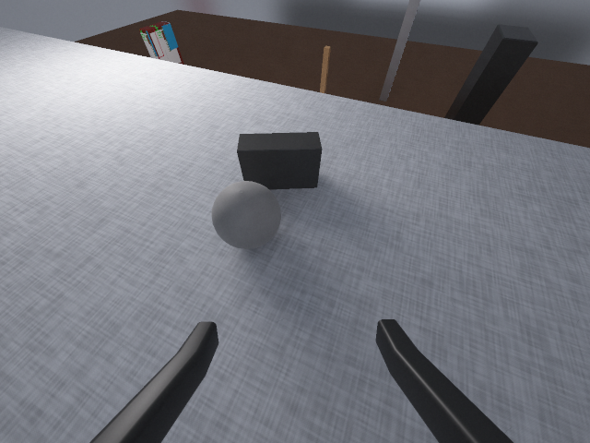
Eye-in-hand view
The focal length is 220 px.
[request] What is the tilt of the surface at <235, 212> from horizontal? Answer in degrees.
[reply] 35°
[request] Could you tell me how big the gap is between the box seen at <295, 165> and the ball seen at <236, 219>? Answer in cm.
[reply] 3.4 cm
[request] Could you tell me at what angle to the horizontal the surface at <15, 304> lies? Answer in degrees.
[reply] 0°
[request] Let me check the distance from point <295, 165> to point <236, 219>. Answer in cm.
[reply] 11.0 cm
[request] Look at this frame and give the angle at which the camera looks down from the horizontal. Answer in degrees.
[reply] 54°
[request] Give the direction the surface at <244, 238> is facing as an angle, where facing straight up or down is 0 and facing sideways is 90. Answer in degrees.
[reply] 78°
